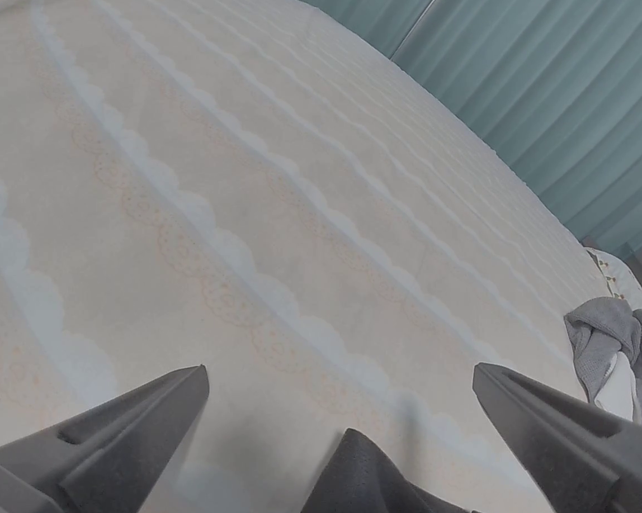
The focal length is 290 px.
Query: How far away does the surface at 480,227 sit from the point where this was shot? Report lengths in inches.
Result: Around 12.7 inches.
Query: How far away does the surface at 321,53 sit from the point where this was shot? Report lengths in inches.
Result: Around 17.4 inches.
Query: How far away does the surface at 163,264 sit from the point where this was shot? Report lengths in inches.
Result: Around 4.4 inches.
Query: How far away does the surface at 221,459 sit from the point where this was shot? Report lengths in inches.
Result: Around 3.4 inches.
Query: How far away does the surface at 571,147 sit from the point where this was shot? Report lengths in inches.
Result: Around 38.7 inches.
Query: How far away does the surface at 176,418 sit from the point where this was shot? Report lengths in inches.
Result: Around 3.0 inches.
